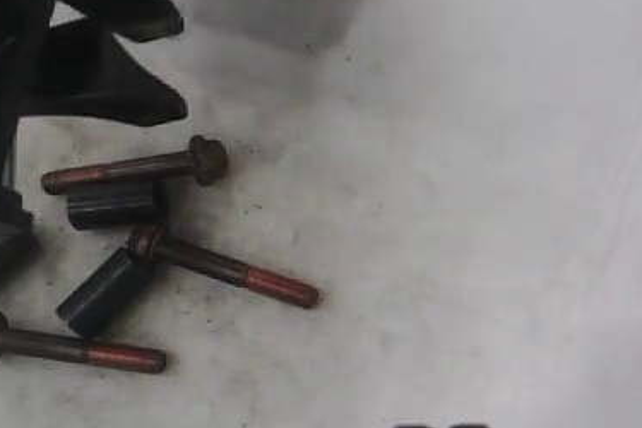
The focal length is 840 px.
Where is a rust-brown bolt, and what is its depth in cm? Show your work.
Position in the image: (202, 161)
Opposite edges: (71, 168), (229, 159)
Apparent size = √((229 − 71)² + (168 − 159)²) = 158 px
True size ≈ 6.1 cm
Depth = focal length × true size ÷ apparent size = 840 × 6.1 ÷ 158 = 32.4 cm
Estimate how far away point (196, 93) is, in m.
0.349
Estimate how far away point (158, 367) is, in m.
0.319
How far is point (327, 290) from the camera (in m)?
0.328
